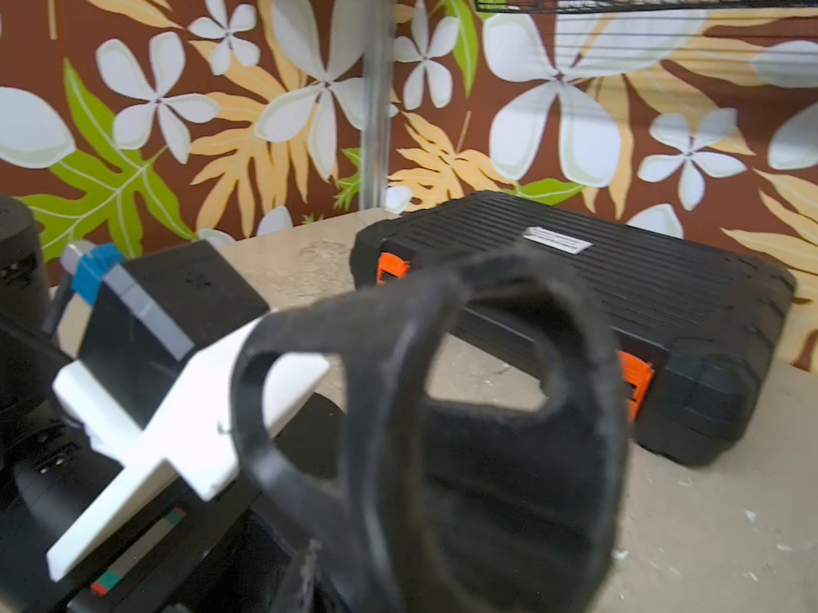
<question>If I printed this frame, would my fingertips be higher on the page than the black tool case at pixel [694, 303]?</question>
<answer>no</answer>
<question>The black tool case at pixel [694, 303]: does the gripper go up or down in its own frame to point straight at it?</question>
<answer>down</answer>
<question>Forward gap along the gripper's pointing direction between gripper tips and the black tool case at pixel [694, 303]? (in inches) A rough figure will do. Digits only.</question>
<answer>10</answer>
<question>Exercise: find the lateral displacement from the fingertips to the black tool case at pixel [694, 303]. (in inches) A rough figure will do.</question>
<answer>10 to the right</answer>
